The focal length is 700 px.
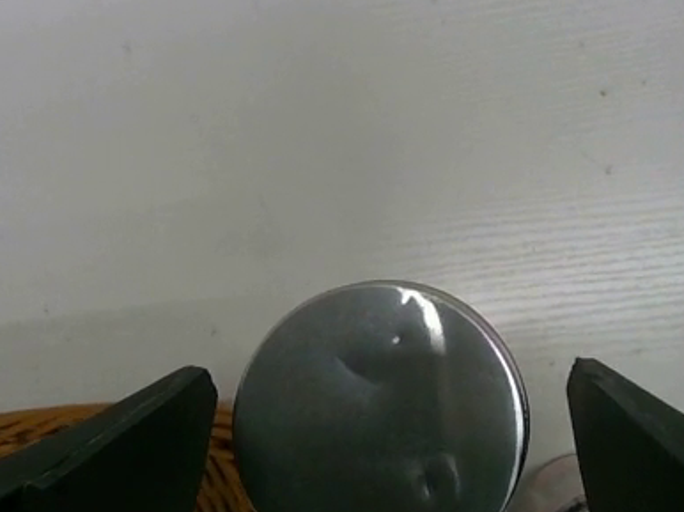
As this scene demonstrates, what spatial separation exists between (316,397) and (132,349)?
18.8cm

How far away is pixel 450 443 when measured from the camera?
0.13 metres

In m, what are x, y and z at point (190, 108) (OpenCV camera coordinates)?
(-0.064, -0.063, 0.310)

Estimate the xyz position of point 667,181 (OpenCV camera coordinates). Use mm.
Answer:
(129, -30, 267)

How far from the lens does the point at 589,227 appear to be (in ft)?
0.89

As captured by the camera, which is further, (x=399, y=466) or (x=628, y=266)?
(x=628, y=266)

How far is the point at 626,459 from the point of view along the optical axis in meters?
0.10

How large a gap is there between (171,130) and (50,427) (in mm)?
134

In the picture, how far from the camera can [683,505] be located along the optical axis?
0.256 ft

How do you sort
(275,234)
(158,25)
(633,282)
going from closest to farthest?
(633,282)
(275,234)
(158,25)

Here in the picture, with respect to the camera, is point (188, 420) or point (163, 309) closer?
point (188, 420)

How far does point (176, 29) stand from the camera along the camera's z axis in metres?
0.32

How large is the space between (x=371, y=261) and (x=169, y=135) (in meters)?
0.10

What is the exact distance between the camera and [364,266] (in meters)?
0.29

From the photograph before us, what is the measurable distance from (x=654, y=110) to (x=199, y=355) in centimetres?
21.1

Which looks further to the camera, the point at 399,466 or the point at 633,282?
the point at 633,282

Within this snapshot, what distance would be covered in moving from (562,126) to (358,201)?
0.09 m

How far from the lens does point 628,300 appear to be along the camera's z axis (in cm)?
26.4

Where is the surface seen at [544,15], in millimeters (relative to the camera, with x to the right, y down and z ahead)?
(84, -100, 285)

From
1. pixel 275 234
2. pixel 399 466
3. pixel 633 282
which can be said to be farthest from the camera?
pixel 275 234

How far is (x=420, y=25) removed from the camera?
295 millimetres

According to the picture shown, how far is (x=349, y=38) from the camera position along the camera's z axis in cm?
30.0

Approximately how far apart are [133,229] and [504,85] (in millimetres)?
167
